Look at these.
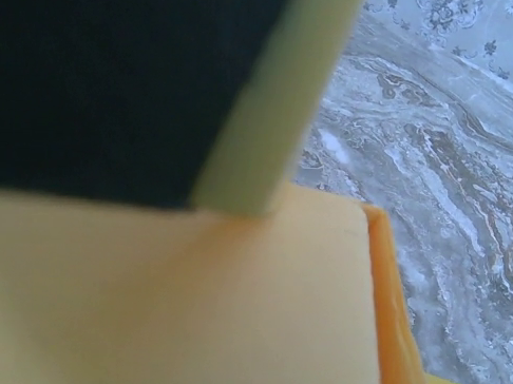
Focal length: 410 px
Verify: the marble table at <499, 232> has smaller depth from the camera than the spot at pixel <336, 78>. Yes.
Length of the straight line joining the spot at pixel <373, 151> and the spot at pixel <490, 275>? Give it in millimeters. About 98 mm.
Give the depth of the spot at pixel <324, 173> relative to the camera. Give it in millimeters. About 228 mm.
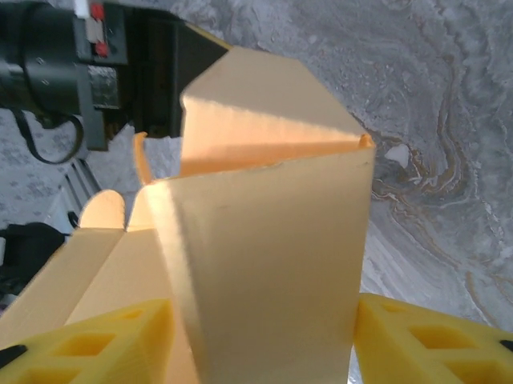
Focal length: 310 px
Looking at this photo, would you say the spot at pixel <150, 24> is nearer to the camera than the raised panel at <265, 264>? No.
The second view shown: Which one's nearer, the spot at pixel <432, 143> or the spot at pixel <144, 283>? The spot at pixel <144, 283>.
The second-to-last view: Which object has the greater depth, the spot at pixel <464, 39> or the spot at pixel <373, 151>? The spot at pixel <464, 39>.
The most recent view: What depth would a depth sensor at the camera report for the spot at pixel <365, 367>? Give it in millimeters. About 84 mm.
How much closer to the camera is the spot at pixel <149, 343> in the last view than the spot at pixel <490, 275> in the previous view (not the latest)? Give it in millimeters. 119 mm.
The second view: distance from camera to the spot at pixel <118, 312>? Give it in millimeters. About 80 mm.
